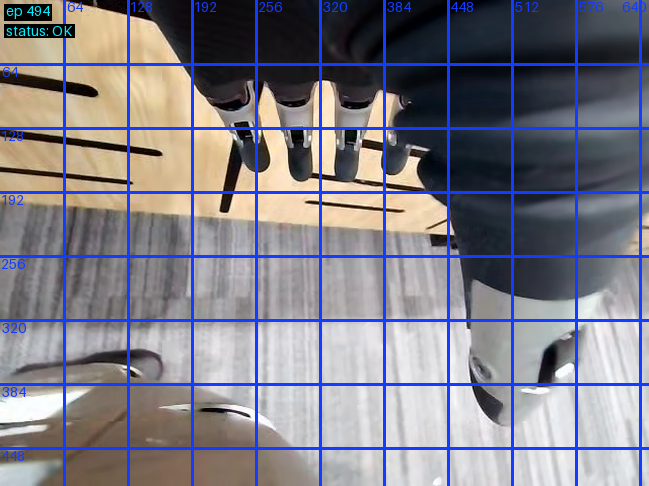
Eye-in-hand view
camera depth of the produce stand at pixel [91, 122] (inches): 12.2
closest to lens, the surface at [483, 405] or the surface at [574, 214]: surface at [574, 214]
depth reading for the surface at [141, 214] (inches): 22.8
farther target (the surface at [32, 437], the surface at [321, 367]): surface at [321, 367]
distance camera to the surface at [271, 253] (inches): 25.6
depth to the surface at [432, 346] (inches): 28.2
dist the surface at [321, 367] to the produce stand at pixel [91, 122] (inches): 20.5
